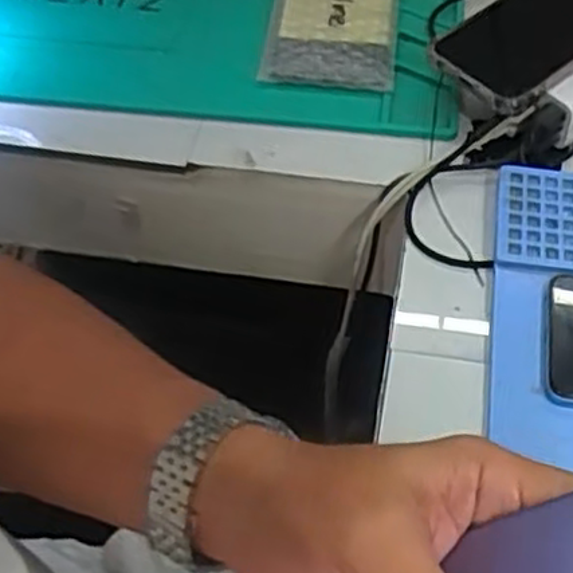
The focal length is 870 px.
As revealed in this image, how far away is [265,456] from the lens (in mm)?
327

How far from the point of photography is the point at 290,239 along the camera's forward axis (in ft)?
1.91

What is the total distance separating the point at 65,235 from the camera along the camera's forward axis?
2.039 ft

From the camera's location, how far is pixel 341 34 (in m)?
0.58

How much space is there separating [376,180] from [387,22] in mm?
132

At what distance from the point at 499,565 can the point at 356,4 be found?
0.42 m

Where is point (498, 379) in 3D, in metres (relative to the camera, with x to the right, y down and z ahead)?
(0.110, 0.047, 0.441)

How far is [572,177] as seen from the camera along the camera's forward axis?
497mm

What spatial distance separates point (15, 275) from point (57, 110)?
0.16 m

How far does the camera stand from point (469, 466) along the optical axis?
0.30m

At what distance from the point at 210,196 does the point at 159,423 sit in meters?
0.23

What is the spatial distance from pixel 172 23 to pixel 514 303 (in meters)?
0.32

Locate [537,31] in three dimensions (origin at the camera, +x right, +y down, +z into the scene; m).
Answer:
(0.162, -0.165, 0.535)

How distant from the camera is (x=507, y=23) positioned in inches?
21.35

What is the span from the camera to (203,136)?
0.55 m

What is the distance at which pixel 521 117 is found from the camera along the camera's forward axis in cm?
52.4

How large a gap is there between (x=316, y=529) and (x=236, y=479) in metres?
0.05

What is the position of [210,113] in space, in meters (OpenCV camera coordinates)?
(-0.048, -0.112, 0.564)
